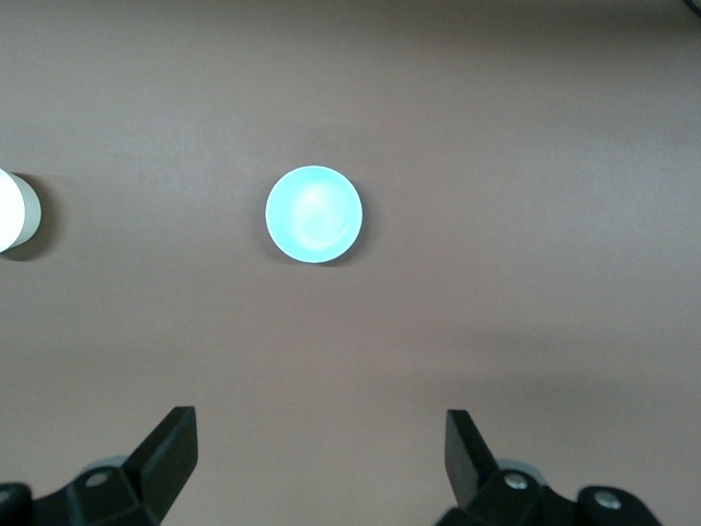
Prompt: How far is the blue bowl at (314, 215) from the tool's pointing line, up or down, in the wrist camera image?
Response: Up 78 millimetres

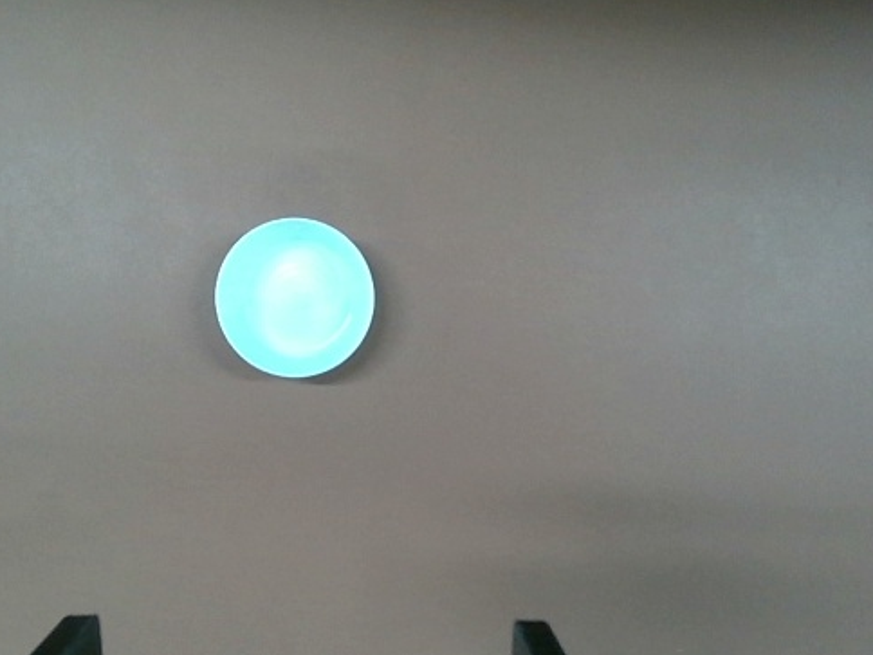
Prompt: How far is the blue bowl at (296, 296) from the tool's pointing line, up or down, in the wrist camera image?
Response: Up 81 millimetres

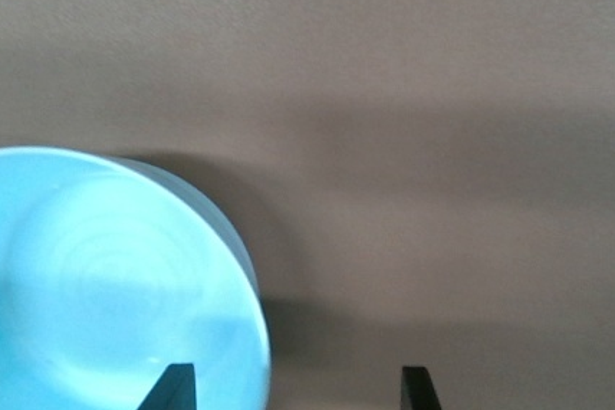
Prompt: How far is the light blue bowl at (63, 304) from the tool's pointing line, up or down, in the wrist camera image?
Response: Up 16 millimetres

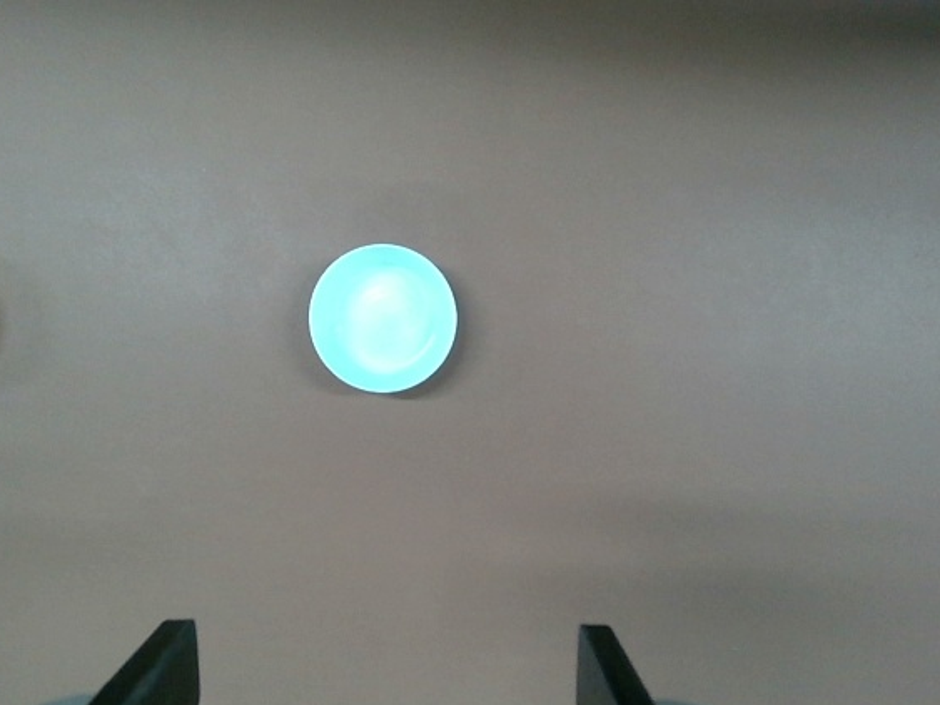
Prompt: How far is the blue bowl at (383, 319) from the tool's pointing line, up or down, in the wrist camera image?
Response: Up 85 millimetres

